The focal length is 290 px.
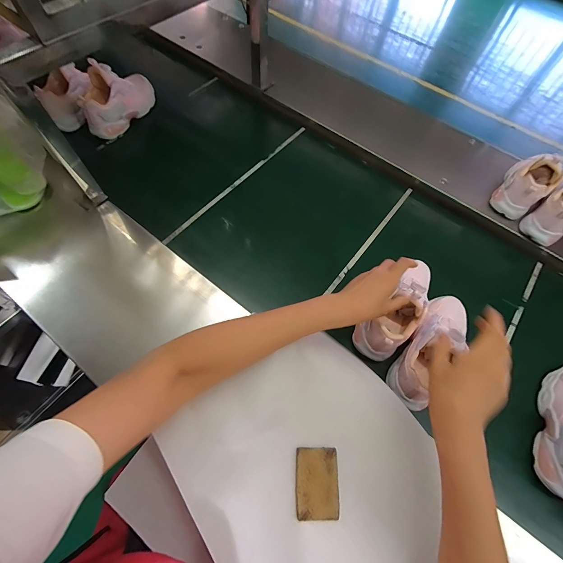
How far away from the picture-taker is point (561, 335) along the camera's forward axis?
779 mm

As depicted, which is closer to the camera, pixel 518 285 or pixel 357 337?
pixel 357 337

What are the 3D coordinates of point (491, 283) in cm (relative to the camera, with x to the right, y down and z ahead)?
(45.2, 0.4, 62.2)

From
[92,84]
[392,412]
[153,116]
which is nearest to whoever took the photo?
[392,412]

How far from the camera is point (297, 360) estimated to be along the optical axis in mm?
403

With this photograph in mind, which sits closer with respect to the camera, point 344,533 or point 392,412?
point 344,533

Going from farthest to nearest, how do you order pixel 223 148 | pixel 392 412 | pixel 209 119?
pixel 223 148 > pixel 209 119 > pixel 392 412

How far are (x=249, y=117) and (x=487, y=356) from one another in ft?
3.307

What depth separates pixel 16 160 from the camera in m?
0.608

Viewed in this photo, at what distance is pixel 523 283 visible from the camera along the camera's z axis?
0.606 m

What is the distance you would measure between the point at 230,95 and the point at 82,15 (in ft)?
1.878

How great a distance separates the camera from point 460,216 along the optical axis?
696mm

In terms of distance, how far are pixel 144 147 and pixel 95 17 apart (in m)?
0.453

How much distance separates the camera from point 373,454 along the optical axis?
0.377 m

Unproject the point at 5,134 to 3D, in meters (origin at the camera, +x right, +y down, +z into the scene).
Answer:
(-0.504, -0.269, 0.528)

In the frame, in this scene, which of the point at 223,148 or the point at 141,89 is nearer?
the point at 141,89

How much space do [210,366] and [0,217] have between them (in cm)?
57.8

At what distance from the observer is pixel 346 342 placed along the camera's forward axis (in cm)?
53.4

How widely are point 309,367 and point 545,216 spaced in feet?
1.897

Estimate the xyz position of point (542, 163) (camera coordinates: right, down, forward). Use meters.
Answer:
(0.533, -0.241, 0.590)

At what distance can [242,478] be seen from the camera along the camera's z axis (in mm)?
330

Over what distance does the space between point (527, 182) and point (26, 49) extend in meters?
0.861

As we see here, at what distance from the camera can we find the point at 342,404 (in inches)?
15.60
